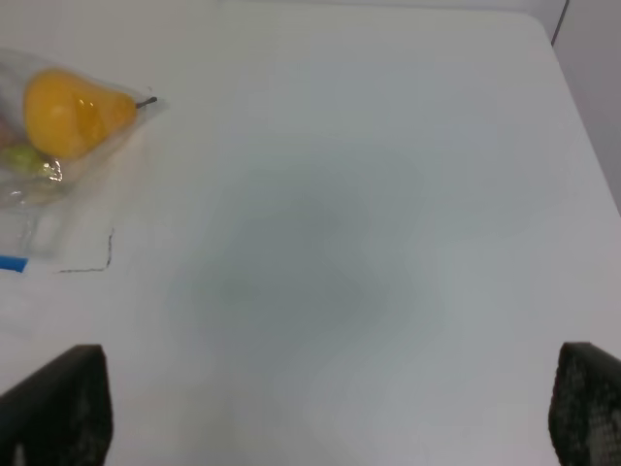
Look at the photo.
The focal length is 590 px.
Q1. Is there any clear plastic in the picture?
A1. Yes, on the left.

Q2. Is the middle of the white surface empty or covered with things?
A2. Empty.

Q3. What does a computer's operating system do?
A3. It manages the computer's hardware and lets other programs run.

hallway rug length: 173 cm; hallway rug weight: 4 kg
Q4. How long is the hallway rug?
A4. 173 cm.

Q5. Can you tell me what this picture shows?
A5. A mostly bare white tabletop with a yellow-orange fruit-like object in clear plastic at the upper left, and dark gripper tips at the two lower corners.

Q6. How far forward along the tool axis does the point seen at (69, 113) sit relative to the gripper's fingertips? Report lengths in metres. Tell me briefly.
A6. About 0.39 m, forward only.

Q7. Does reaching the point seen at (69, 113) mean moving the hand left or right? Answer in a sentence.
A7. I'd say left.

